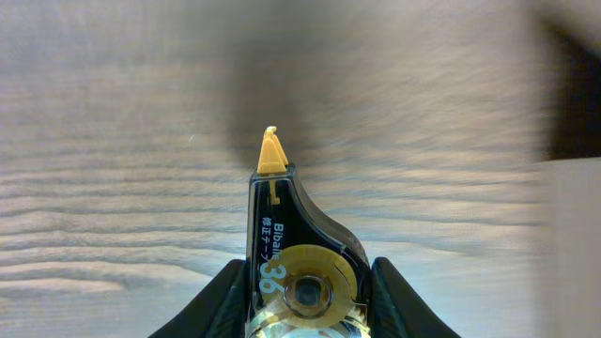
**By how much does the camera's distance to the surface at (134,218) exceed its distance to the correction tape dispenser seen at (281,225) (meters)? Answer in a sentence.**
Subtracting the depth of the correction tape dispenser seen at (281,225) from that of the surface at (134,218) gives 0.113 metres.

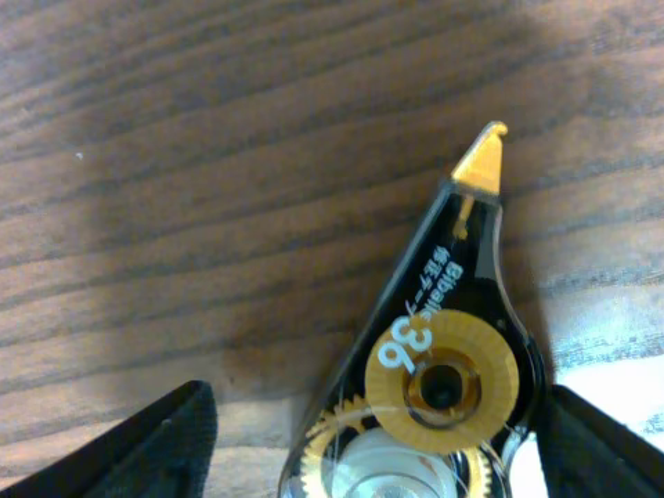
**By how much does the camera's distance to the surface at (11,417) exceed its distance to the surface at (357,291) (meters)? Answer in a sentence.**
Subtracting the depth of the surface at (357,291) from that of the surface at (11,417) gives 0.022 metres.

